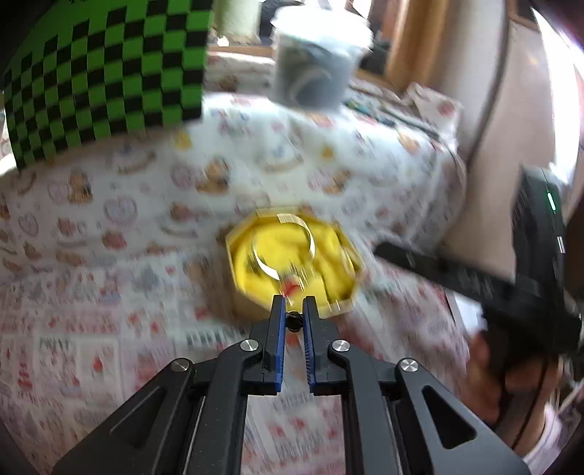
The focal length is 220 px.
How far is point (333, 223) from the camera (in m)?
0.284
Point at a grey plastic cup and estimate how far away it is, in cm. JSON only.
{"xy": [314, 69], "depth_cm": 15.2}
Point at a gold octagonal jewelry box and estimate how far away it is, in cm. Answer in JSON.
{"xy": [252, 302], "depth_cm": 16.0}
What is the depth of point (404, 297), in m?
0.224
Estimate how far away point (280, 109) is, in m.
0.164
